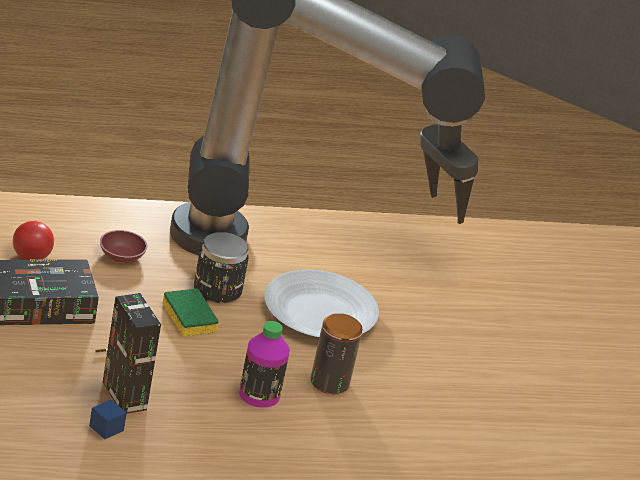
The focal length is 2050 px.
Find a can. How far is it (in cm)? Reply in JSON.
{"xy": [336, 353], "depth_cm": 329.4}
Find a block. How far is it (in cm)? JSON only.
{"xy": [107, 419], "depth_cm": 312.9}
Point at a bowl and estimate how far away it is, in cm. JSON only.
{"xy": [123, 245], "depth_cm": 358.4}
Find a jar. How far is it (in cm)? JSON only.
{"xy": [221, 267], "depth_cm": 345.4}
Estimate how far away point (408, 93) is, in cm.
615.8
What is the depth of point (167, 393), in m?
3.270
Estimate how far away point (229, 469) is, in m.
3.142
